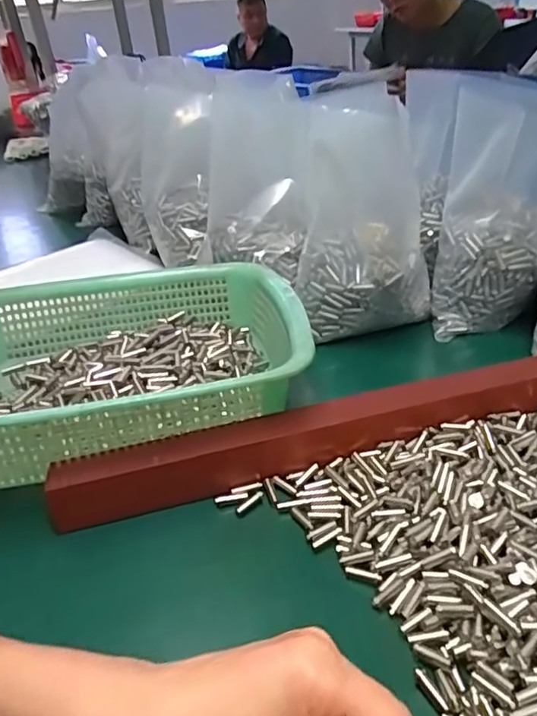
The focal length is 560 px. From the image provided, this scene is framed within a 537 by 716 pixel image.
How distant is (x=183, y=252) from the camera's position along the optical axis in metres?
0.683

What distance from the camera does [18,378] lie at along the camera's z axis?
512mm

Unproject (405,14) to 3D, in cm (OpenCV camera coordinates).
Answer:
(34.4, -86.3, 131.2)

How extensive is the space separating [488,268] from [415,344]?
0.341 ft

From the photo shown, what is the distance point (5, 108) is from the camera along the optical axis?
149.3 cm

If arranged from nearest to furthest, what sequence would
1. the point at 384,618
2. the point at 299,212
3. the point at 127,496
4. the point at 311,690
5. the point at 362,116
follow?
1. the point at 311,690
2. the point at 384,618
3. the point at 127,496
4. the point at 362,116
5. the point at 299,212

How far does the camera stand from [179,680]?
23.1cm

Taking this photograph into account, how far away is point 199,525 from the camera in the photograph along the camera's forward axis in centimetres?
38.9

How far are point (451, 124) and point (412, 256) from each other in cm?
14.1

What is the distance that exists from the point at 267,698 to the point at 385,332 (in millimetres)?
388

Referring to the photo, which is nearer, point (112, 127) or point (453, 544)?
point (453, 544)

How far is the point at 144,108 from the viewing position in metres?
0.721

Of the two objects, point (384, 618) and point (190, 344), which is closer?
point (384, 618)

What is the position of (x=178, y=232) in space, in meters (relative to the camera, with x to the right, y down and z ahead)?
(-0.109, -0.154, 0.681)

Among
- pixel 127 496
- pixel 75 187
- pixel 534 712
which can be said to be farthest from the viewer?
pixel 75 187

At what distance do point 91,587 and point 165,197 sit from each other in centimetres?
46.3

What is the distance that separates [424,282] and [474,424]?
0.588 feet

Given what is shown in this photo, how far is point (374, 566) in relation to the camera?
330mm

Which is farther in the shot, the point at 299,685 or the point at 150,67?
the point at 150,67

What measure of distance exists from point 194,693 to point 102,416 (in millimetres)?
187

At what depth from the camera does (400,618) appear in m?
0.308

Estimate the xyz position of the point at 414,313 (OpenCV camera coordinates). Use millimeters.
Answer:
(145, -45, 546)

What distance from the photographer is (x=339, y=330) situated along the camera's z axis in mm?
540
